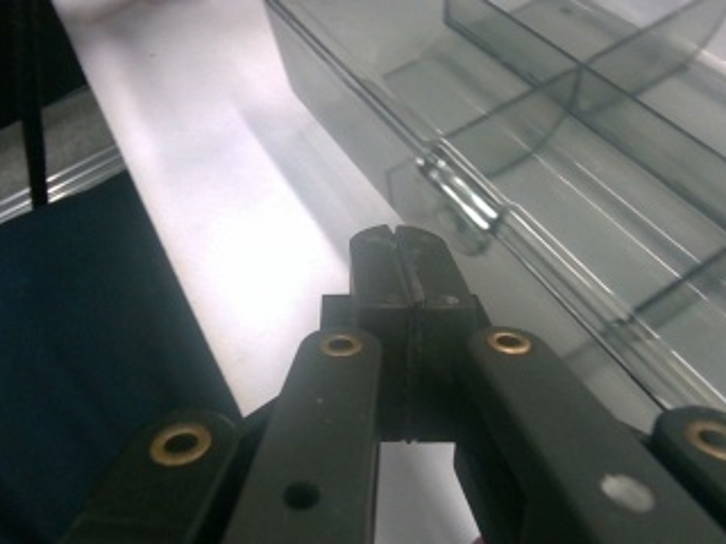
Depth reading at the box near [602, 146]? Reply in plain English. Answer: Approximately 14.4 cm.
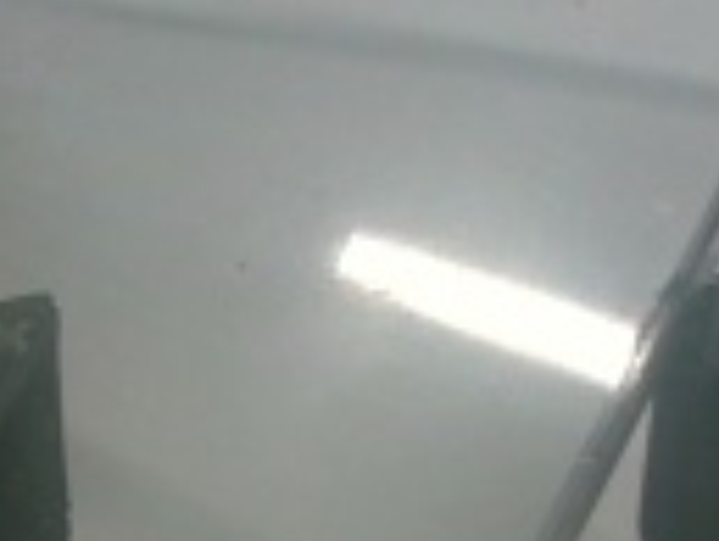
Depth reading at the lid near [320, 147]? Reply in plain English. Answer: Approximately 19.5 cm.
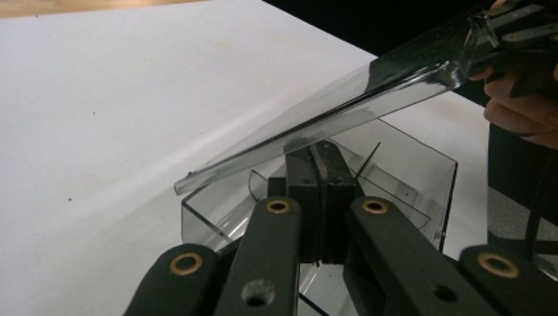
Depth reading at the box near [407, 178]? Reply in plain English. Answer: Approximately 25.6 cm.
